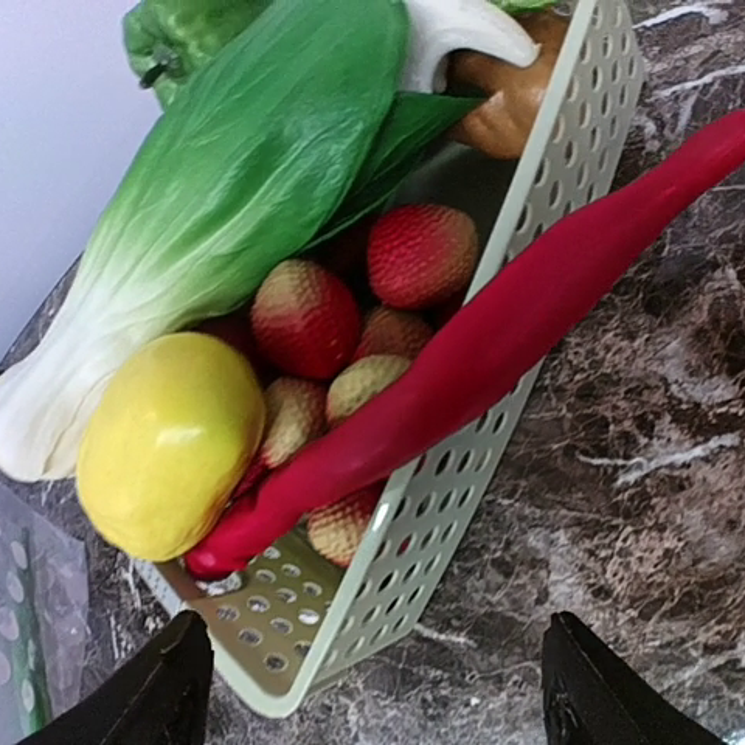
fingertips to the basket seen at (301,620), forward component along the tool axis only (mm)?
73
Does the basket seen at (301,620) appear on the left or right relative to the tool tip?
left
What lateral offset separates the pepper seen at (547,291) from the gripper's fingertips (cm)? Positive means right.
3.3
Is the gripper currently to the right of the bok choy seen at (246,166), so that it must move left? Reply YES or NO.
YES
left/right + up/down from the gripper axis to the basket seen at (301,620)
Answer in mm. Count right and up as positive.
-30, -87
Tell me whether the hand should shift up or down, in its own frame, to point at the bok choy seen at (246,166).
up
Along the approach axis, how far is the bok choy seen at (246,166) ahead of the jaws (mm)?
93
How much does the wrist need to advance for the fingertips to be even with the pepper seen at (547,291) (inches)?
1.4
